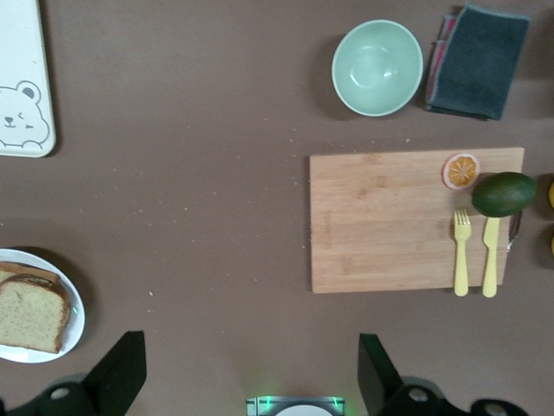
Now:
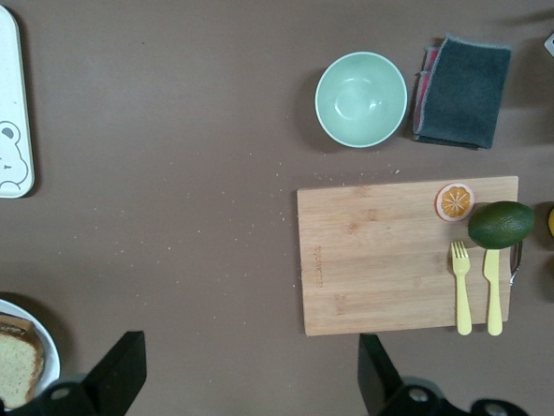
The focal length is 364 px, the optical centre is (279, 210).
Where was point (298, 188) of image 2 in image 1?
[311, 154]
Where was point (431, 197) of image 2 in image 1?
[439, 166]
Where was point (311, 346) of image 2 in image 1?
[317, 302]
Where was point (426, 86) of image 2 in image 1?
[441, 56]
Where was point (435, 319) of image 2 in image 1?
[435, 280]
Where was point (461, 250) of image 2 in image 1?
[464, 217]
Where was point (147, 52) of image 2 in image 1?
[165, 13]
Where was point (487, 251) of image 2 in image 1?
[488, 219]
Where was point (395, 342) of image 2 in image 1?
[396, 301]
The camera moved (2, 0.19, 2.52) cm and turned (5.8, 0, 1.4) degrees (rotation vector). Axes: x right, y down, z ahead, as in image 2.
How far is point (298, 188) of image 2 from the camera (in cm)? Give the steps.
Same point in image 1: (311, 154)
Lens distortion: small
Without the rotation = (311, 154) rotated by (-5.8, 0, -1.4) degrees = (310, 191)
Disparity in x = 310 − 298 = 12 px
Pixels from centre = 310 − 279 = 31 px
Depth = (focal length × move right − pixels from centre × move ahead) / disparity = (364 × 2 − 31 × 2.52) / 12 = (728 − 78.12) / 12 = 649.88 / 12 = 54.2 cm
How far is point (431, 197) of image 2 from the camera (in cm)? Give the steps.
Same point in image 1: (439, 166)
Lens distortion: small
Without the rotation = (439, 166) rotated by (-5.8, 0, -1.4) degrees = (437, 199)
Disparity in x = 437 − 431 = 6 px, too small to triangulate
Depth by eye ≈ 53.3 cm
